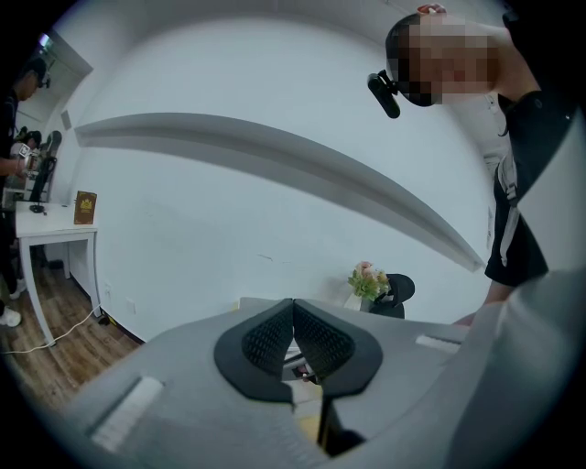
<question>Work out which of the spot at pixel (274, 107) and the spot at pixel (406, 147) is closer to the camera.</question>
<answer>The spot at pixel (274, 107).</answer>
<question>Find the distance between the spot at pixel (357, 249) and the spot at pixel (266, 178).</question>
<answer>About 597 millimeters.</answer>
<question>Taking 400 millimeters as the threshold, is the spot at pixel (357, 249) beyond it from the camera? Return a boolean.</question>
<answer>True</answer>
